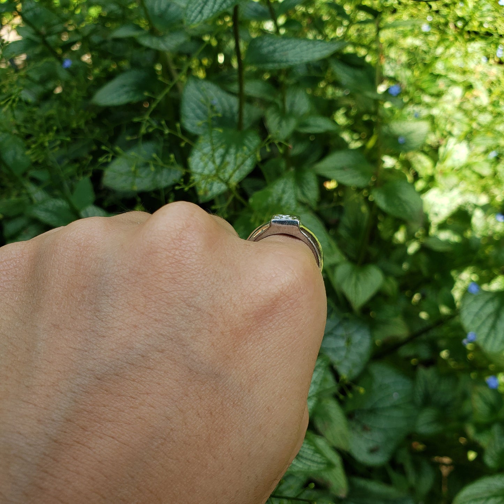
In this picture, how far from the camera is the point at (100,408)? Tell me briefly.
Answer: Approximately 39.6 centimeters.
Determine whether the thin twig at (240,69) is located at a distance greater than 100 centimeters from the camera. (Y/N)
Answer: N
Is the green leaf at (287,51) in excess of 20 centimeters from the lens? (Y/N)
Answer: Y
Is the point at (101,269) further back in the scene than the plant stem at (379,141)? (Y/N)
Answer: N
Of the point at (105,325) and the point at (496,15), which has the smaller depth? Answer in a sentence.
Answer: It's the point at (105,325).
